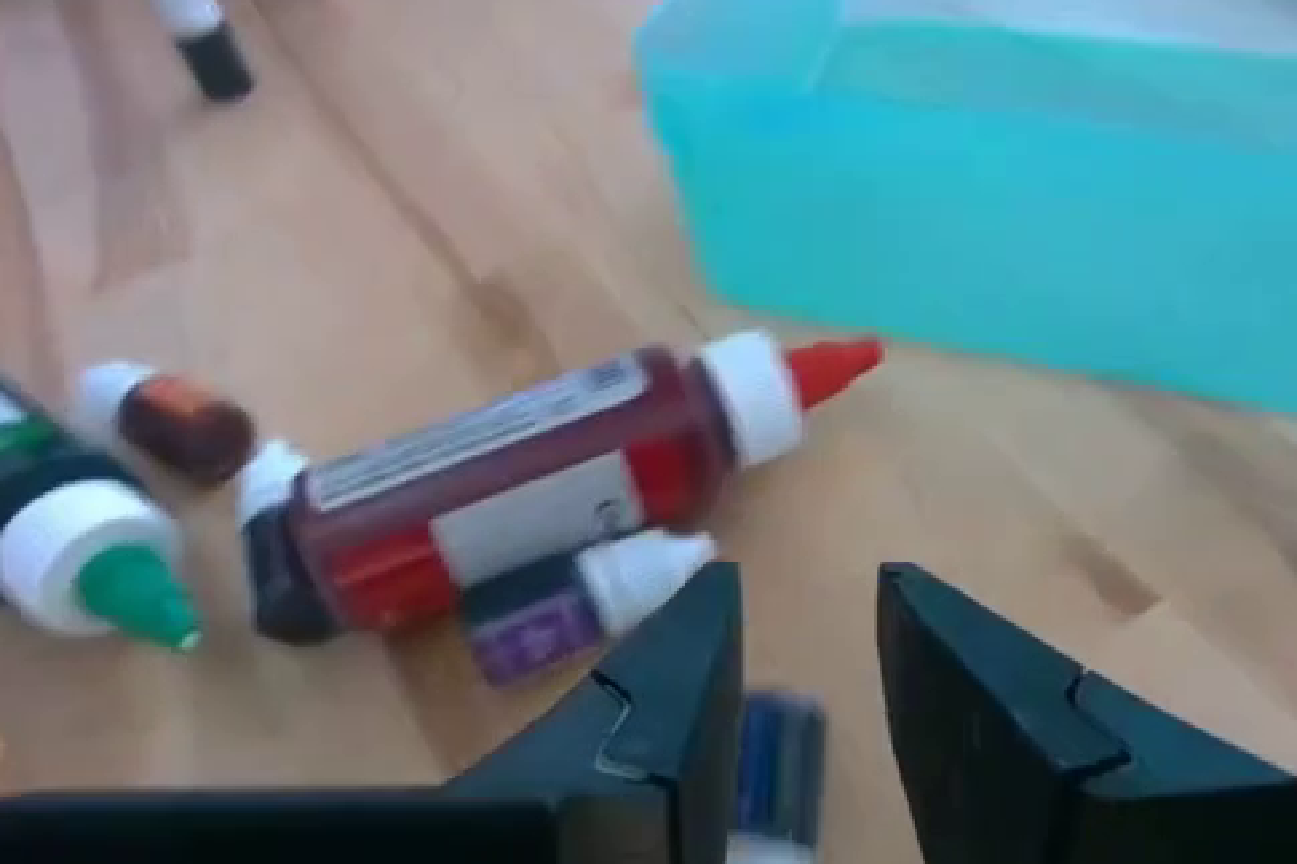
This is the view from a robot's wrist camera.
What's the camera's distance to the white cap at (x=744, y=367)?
17.7 cm.
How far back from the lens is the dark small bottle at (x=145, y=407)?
19.5 cm.
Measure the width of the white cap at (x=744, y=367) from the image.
1.5 cm.
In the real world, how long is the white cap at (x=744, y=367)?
2.6 cm.
